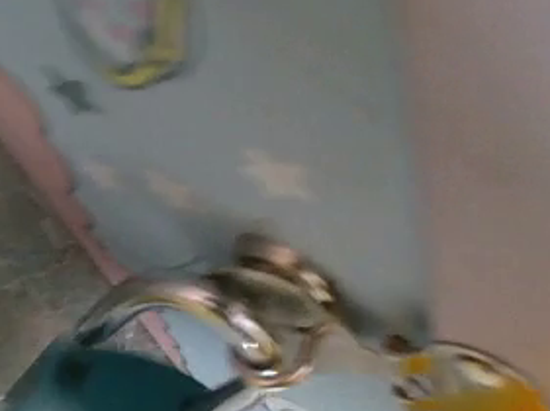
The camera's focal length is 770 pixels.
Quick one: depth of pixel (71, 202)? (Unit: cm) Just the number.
10.2
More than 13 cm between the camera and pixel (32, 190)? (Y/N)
N
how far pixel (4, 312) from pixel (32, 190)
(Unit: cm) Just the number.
1.8
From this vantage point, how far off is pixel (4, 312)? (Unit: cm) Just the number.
10.6
